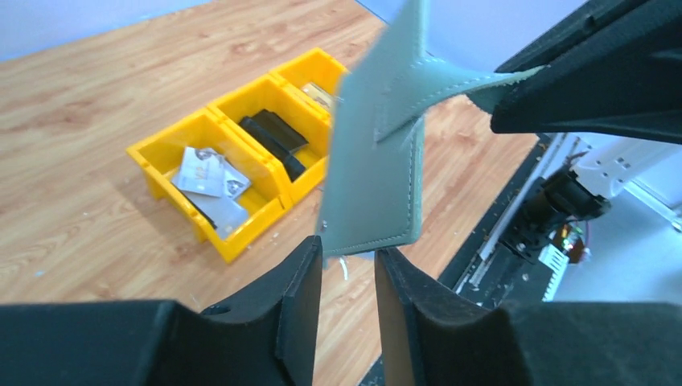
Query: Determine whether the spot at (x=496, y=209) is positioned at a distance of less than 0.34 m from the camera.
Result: no
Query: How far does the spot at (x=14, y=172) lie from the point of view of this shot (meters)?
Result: 0.445 m
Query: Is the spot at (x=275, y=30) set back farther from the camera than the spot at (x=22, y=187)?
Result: yes
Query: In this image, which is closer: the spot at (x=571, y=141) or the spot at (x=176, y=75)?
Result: the spot at (x=176, y=75)
